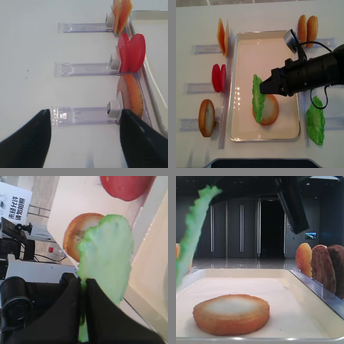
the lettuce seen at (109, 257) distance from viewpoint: 13.9 cm
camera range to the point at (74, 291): 9.7 cm
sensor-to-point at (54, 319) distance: 6.8 cm
